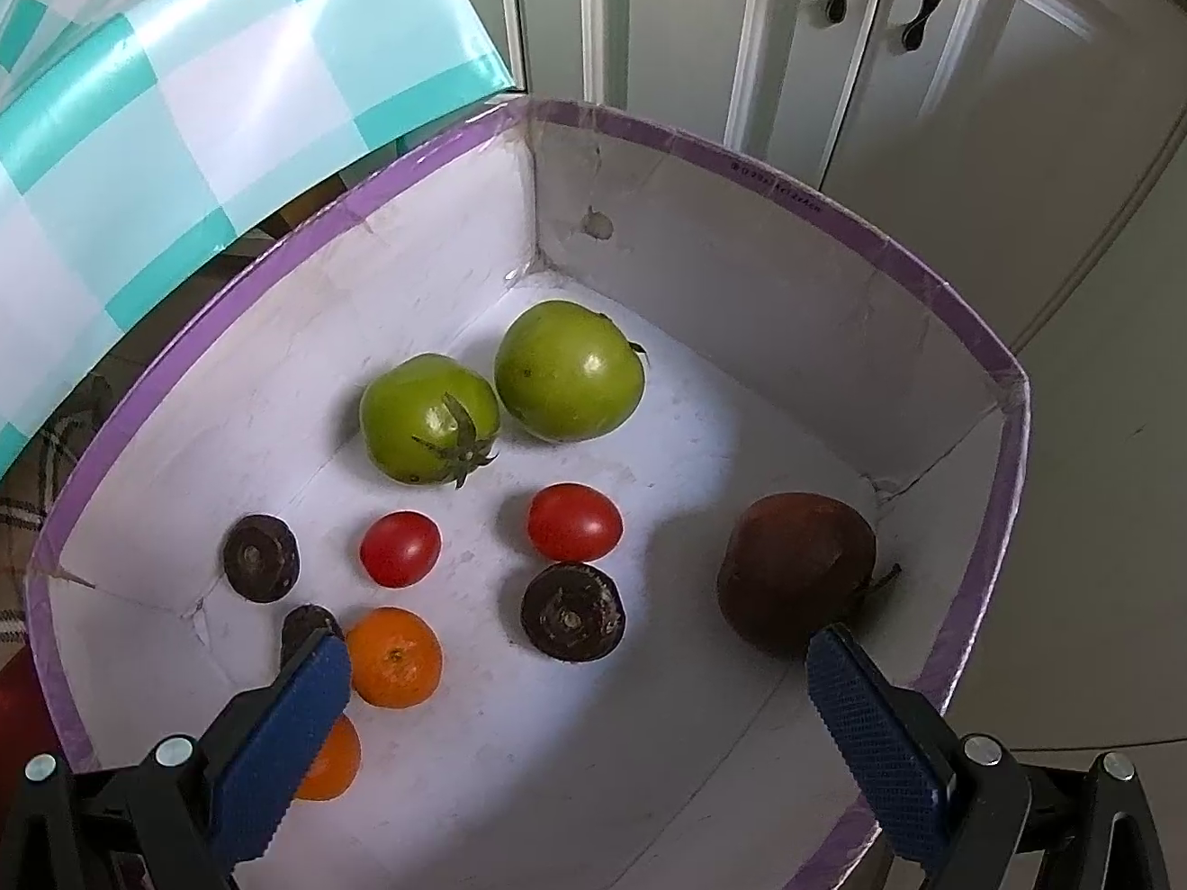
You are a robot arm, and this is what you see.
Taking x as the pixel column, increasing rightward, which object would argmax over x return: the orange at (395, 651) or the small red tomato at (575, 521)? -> the small red tomato
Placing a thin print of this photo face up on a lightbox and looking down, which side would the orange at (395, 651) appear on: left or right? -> left
